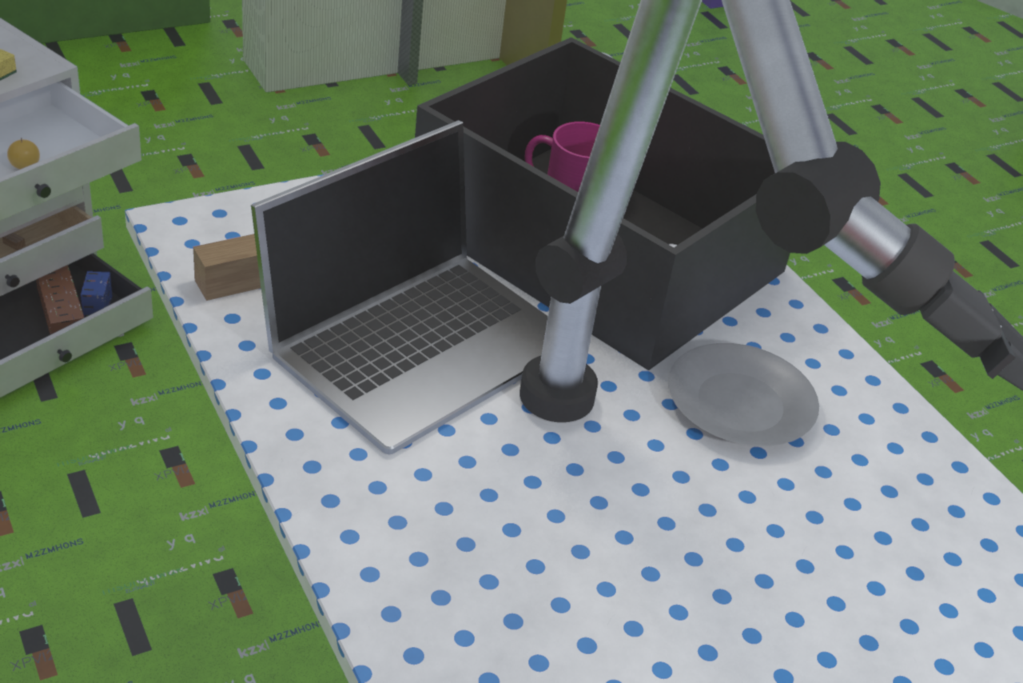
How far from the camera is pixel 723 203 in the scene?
178.2 cm

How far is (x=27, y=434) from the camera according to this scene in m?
2.688

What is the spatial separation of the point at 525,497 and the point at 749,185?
1.877 ft

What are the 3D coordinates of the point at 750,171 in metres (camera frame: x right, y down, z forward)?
(0.307, -0.218, 1.729)

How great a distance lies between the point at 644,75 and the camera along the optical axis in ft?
3.985

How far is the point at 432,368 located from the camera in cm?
153.1

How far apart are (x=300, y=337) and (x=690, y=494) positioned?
1.562 feet

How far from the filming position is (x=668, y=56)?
1201 millimetres

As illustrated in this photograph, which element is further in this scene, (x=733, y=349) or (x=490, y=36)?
(x=490, y=36)

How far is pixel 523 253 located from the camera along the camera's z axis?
164.7 cm

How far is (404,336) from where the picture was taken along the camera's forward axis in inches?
61.68

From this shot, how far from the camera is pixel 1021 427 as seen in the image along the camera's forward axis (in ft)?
9.995

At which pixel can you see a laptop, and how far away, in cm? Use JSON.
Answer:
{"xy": [389, 293], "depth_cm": 162.3}

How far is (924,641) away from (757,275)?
0.545m

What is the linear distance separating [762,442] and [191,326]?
0.663 m

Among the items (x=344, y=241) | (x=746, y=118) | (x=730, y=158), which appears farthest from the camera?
(x=746, y=118)

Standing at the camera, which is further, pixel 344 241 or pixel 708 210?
pixel 708 210

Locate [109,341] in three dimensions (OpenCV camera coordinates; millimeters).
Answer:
(-873, 1, 2925)
